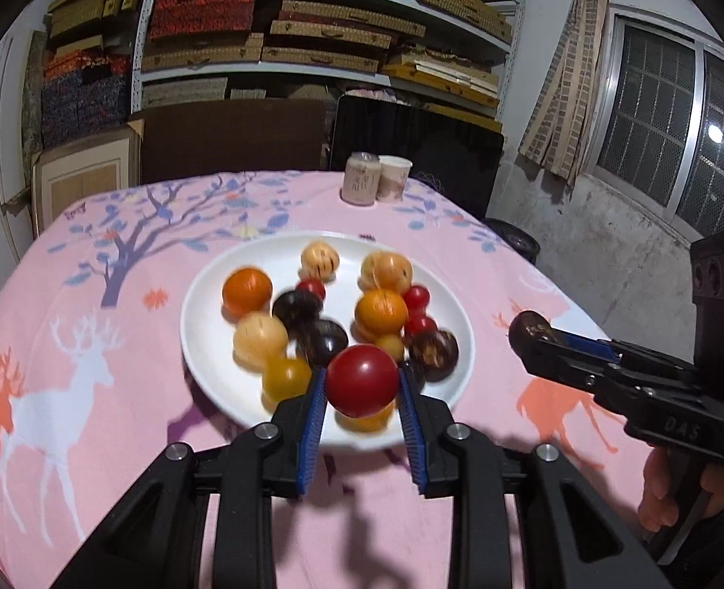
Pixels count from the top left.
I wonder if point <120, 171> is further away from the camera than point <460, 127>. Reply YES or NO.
NO
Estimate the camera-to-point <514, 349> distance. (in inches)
5.9 inches
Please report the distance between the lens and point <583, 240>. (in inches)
46.8 inches
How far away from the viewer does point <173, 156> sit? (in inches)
39.4 inches
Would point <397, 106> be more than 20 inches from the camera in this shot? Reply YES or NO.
YES
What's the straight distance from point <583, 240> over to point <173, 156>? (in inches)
77.4 inches
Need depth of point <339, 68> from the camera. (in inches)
42.1 inches
